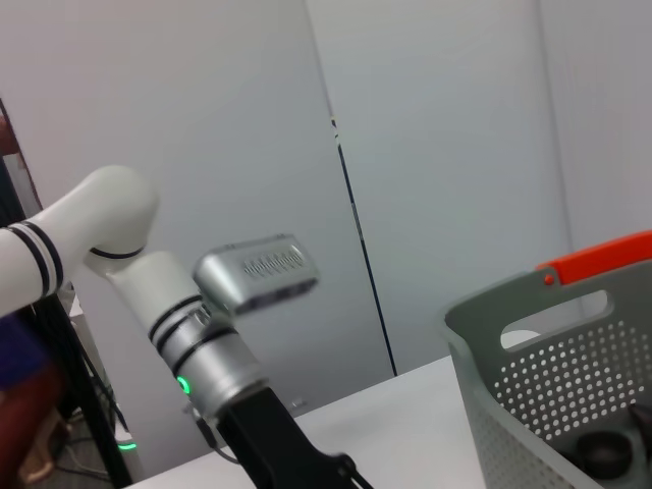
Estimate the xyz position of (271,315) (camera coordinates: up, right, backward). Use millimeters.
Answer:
(-94, -86, -868)

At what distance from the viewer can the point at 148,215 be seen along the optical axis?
1.699ft

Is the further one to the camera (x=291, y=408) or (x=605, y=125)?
(x=291, y=408)

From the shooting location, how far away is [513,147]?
2.897 feet

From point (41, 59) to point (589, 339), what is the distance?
665 mm

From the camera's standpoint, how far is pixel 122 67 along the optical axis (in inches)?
29.44

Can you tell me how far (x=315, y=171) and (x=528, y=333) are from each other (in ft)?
1.162

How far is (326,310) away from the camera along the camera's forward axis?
89.1 centimetres

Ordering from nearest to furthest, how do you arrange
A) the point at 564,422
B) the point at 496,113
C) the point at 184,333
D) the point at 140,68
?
1. the point at 184,333
2. the point at 564,422
3. the point at 140,68
4. the point at 496,113

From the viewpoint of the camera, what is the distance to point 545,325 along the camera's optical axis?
0.866 meters

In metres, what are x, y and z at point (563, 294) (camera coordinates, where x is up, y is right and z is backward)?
(-0.041, 0.205, -0.550)

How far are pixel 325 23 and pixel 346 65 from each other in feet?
0.191

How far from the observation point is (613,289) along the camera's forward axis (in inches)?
22.06

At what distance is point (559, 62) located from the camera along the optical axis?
81.7 cm

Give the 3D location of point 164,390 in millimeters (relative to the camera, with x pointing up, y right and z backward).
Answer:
(-196, -230, -853)

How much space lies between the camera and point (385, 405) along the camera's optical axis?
0.754 meters

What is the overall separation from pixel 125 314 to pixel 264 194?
0.240 m

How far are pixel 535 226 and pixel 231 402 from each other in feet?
1.995

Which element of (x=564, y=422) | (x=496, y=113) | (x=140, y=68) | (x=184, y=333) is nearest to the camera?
(x=184, y=333)

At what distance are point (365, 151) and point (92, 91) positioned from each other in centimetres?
35.2

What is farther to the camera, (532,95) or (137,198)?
(532,95)

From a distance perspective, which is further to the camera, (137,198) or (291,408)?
(291,408)

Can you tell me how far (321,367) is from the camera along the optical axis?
35.61 inches
